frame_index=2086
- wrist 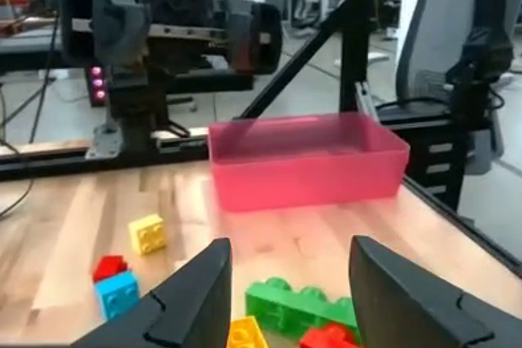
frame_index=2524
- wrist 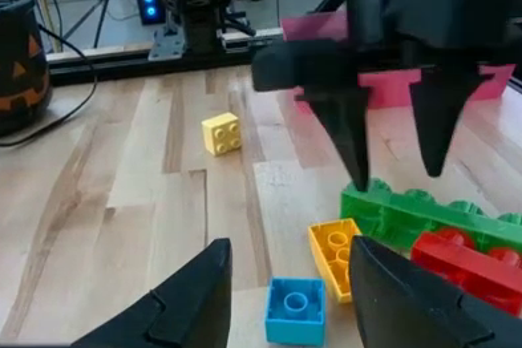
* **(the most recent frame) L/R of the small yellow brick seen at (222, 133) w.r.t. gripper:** left
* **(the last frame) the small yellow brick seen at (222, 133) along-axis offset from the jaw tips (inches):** 12
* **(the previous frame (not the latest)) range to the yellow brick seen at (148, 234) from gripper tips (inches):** 14
